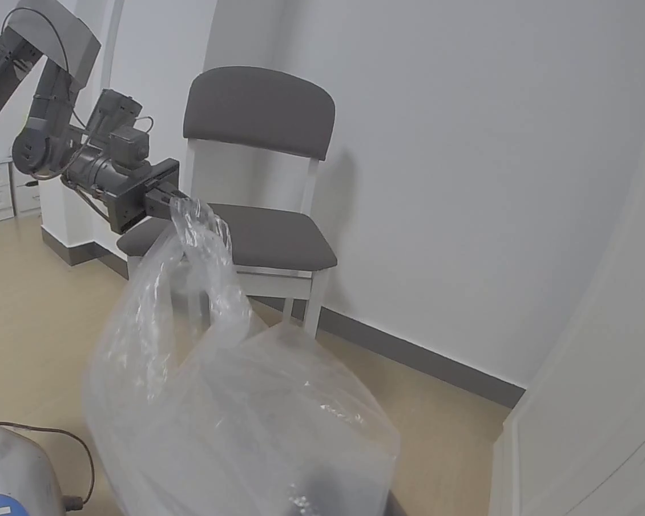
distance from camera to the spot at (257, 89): 72.8 cm
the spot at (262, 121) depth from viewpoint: 75.2 cm
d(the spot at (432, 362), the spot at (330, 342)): 36.7 cm
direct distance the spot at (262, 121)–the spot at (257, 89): 8.7 cm
